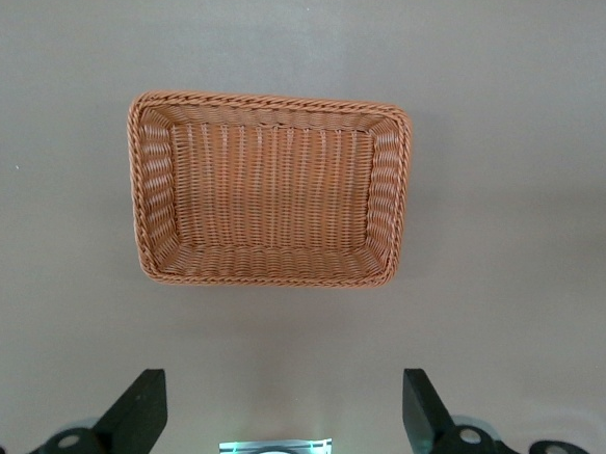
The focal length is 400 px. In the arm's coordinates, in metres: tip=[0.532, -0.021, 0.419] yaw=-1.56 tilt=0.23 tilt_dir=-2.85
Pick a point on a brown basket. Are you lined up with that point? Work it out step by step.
Brown basket: at (271, 190)
Spot straight below the gripper: (283, 178)
Error right in the image ≈ -0.016 m
Error up in the image ≈ -0.017 m
Image right, in the arm's axes = (cos(yaw), sin(yaw)) = (cos(-1.56), sin(-1.56)) = (0.011, -1.000)
Image up, in the arm's axes = (-sin(yaw), cos(yaw)) = (1.000, 0.011)
Move = error right · image right + error up · image up = -0.016 · (0.011, -1.000) + (-0.017) · (1.000, 0.011) = (-0.017, 0.016) m
Target = tip + move = (0.532, -0.021) + (-0.017, 0.016) = (0.515, -0.005) m
Length of the move = √((-0.017)² + 0.016²) = 0.023 m
Lined up (within 0.02 m)? 0.023 ≥ 0.02, so no
